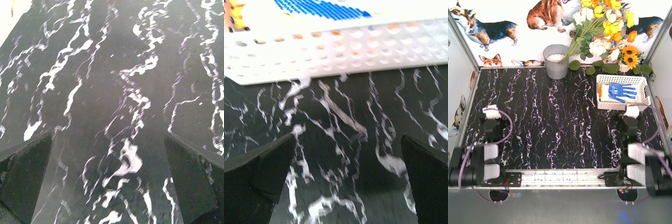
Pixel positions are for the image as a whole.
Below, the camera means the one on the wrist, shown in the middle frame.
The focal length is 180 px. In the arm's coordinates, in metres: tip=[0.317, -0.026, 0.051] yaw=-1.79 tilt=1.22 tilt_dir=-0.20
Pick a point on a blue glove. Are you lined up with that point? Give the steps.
Blue glove: at (327, 8)
Spot straight below the gripper: (350, 146)
Offset right in the image ≈ -0.021 m
Offset up in the image ≈ 0.125 m
Image right, in the arm's axes = (cos(yaw), sin(yaw)) = (cos(-1.79), sin(-1.79)) = (-0.217, -0.976)
Image up, in the arm's axes = (-sin(yaw), cos(yaw)) = (0.976, -0.217)
Move = offset right × image right + offset up × image up = -0.021 × (-0.217, -0.976) + 0.125 × (0.976, -0.217) = (0.127, -0.007) m
New position = tip + move = (0.317, -0.026) + (0.127, -0.007) = (0.444, -0.033) m
Distance to move = √(0.127² + (-0.007)²) = 0.127 m
Lined up (within 0.02 m)? 0.127 ≥ 0.02, so no
